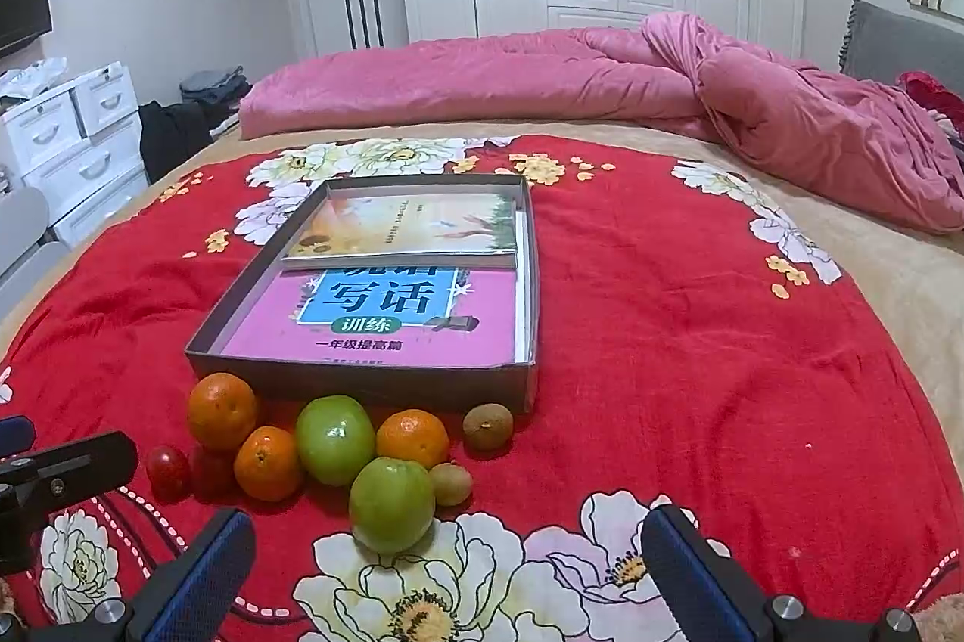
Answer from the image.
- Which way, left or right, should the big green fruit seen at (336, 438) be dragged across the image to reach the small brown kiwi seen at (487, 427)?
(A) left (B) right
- B
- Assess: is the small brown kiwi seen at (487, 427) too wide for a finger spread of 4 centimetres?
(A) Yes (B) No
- B
